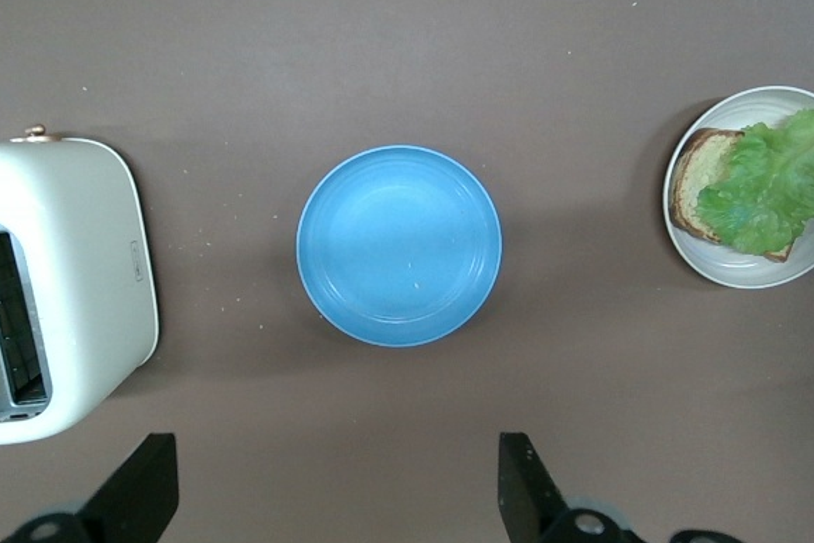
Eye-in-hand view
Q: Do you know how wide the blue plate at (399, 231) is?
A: I'd put it at 19.7 centimeters.
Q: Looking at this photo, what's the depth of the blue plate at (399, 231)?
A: Maybe 53.9 centimeters.
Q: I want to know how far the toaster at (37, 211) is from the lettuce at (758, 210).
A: Estimated: 62.0 centimeters.
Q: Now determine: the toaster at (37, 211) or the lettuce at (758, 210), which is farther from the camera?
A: Farther: the lettuce
